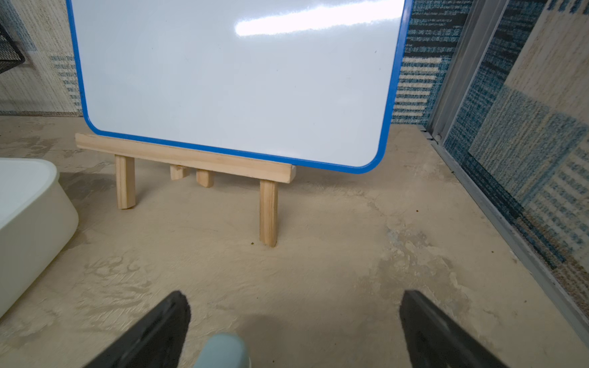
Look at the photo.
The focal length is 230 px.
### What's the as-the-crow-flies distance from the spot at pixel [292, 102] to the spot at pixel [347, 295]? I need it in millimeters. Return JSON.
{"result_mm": 164}

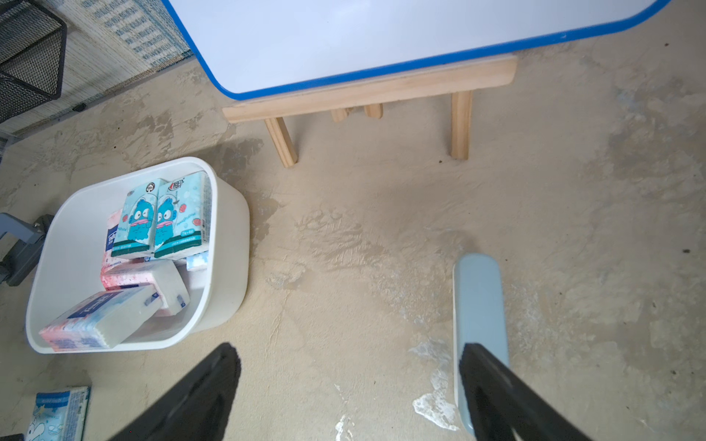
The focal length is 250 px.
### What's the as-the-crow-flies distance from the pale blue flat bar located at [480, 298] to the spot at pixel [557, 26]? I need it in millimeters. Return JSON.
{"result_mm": 159}

